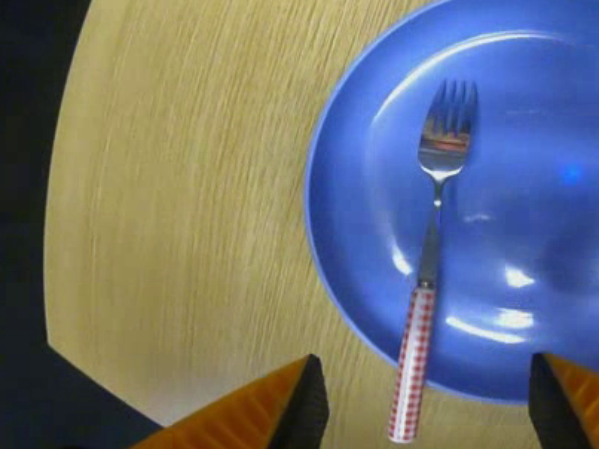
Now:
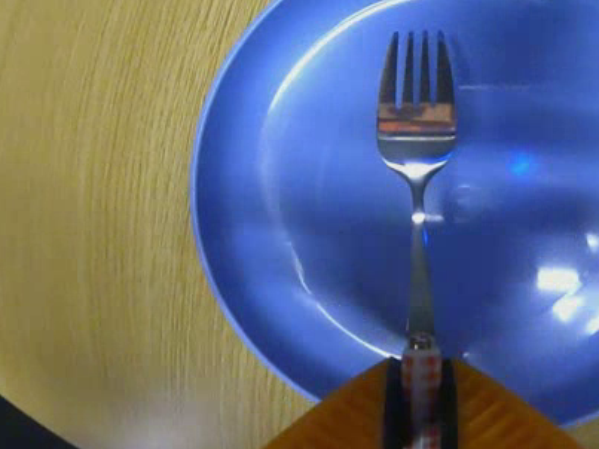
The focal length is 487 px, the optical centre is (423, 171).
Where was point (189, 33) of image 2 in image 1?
[297, 53]
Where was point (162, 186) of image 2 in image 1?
[268, 179]
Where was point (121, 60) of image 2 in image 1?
[233, 71]
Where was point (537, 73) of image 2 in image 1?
[584, 105]
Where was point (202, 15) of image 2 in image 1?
[309, 39]
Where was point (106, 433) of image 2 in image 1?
[178, 393]
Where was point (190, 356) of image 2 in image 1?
[276, 323]
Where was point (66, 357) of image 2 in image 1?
[152, 323]
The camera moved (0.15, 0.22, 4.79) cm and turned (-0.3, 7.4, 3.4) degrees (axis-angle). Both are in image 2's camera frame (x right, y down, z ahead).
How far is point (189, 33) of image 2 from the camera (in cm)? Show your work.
In image 1: (297, 53)
Lens distortion: too large to triangulate
Estimated depth ≈ 20.8 cm
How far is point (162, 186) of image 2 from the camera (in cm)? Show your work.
In image 1: (268, 179)
Lens distortion: too large to triangulate
Estimated depth ≈ 21.1 cm
